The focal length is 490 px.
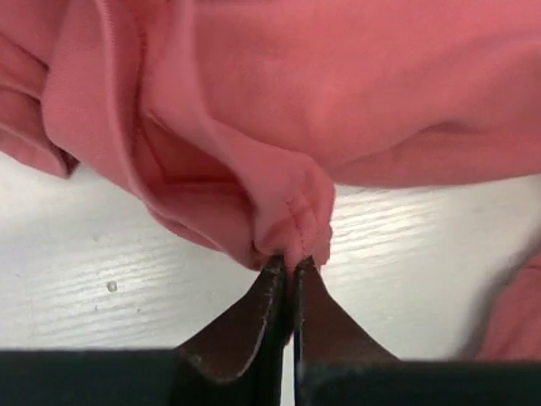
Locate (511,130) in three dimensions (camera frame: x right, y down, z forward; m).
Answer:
(0.086, -0.026, 0.168)

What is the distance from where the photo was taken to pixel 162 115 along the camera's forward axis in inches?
5.75

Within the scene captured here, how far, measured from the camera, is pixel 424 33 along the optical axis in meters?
0.166

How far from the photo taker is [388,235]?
0.208 metres

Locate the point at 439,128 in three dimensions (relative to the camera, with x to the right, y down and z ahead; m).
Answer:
(0.061, -0.027, 0.171)

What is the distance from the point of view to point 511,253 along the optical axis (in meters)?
0.213

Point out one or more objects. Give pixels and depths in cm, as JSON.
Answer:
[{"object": "cloth", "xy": [433, 42], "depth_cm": 16.4}]

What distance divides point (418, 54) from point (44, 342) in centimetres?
18.4

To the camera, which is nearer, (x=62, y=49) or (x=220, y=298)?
(x=62, y=49)

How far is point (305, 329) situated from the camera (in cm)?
9.3

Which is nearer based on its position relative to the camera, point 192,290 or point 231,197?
point 231,197

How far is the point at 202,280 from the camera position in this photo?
0.206m

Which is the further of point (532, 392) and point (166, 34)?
point (166, 34)

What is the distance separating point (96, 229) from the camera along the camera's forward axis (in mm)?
202

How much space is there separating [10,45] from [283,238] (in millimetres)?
99

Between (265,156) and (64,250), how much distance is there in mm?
101

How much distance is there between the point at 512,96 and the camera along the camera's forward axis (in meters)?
0.158

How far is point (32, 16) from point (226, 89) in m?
0.061
